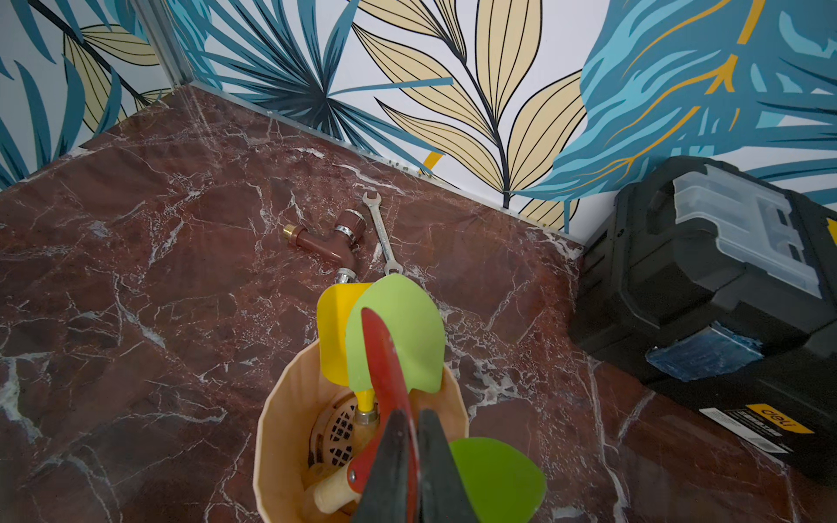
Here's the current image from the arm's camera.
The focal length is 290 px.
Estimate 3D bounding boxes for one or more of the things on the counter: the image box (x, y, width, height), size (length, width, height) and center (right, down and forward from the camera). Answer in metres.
brown pipe fitting: [282, 209, 84, 64], [0.104, 0.065, 0.038], [-0.125, -0.033, 0.389] m

